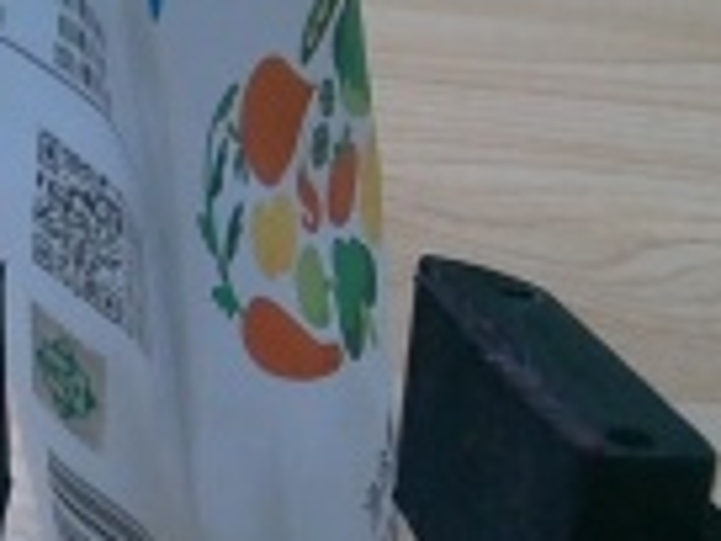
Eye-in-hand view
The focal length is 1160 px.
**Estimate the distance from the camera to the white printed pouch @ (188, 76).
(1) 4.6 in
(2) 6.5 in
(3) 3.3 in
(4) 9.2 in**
3

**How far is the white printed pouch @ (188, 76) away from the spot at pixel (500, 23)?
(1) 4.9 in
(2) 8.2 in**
2

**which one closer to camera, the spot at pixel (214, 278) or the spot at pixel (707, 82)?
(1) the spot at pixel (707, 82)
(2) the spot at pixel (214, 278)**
2

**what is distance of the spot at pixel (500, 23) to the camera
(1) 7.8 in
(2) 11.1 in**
2

